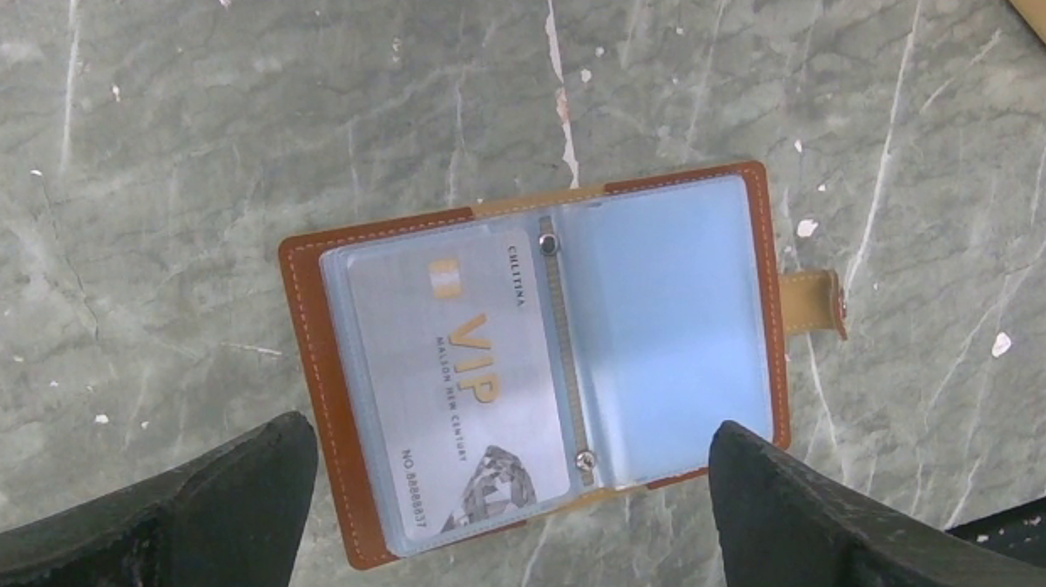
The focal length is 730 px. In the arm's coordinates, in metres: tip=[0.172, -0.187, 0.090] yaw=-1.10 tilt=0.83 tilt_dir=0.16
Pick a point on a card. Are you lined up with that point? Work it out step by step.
Card: at (449, 296)
Spot straight below the gripper: (442, 377)
Offset right in the picture: about 0.002 m
Offset up in the picture: about 0.024 m
Picture right, in the arm's axes = (cos(yaw), sin(yaw)) = (cos(-1.10), sin(-1.10)) = (0.454, -0.891)
Picture up, in the arm's axes = (-sin(yaw), cos(yaw)) = (0.891, 0.454)
Move = offset right * picture right + offset up * picture up = 0.002 * (0.454, -0.891) + 0.024 * (0.891, 0.454) = (0.022, 0.009) m
Target = tip + move = (0.172, -0.187) + (0.022, 0.009) = (0.194, -0.178) m
Length of the move = sqrt(0.022^2 + 0.009^2) = 0.024 m
Lined up (within 0.02 m)? 0.024 >= 0.02, so no
